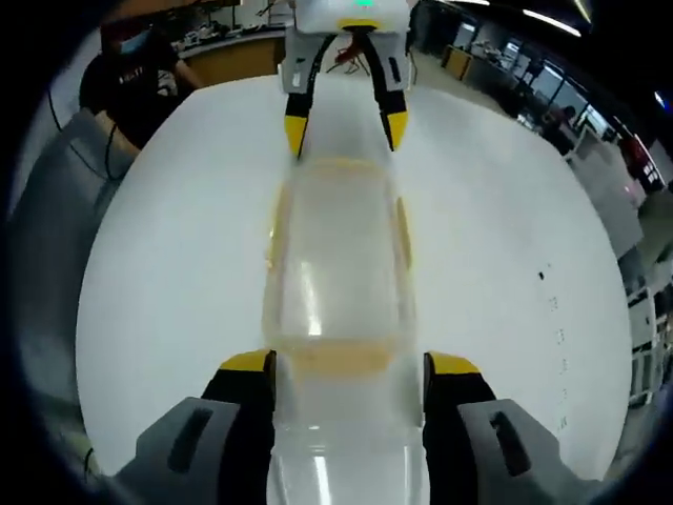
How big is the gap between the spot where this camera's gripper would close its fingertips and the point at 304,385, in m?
0.050

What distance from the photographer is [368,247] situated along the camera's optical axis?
18.6 cm

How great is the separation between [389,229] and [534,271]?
0.645ft

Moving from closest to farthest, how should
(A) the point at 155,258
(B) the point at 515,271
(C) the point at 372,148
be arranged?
1. (A) the point at 155,258
2. (B) the point at 515,271
3. (C) the point at 372,148

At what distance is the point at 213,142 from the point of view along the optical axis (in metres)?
0.236

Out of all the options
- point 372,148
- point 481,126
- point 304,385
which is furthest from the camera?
point 481,126

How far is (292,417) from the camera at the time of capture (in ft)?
0.391

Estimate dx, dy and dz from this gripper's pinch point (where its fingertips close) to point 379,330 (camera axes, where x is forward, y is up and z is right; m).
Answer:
(0.028, 0.001, 0.013)

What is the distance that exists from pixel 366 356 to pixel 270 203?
15.7cm

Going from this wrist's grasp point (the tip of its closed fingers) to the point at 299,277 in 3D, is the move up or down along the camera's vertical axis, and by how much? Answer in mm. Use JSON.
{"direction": "up", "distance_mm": 39}

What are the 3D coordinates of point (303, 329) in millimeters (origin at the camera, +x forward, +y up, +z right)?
(151, -52, -30)

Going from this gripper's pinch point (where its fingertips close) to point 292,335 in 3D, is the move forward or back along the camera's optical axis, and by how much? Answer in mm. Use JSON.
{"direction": "forward", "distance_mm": 21}

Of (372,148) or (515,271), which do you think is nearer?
(515,271)

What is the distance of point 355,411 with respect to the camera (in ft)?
0.414

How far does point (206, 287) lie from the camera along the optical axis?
0.511ft

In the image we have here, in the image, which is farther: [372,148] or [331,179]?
[372,148]

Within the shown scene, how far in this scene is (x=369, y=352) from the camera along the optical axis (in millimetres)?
148

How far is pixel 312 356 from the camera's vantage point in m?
0.143

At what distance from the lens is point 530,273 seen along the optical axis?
19.7 centimetres

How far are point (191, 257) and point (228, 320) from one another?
0.231 ft

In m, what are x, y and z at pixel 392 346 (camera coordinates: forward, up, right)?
(0.151, -0.066, 0.035)

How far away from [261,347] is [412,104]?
17.78 inches

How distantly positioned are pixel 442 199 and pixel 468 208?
3.6cm

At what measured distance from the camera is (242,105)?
287 millimetres

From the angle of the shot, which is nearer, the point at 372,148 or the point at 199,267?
the point at 199,267

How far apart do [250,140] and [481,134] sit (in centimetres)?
41.7

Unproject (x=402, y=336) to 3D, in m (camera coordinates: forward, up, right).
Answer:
(0.155, -0.060, 0.042)
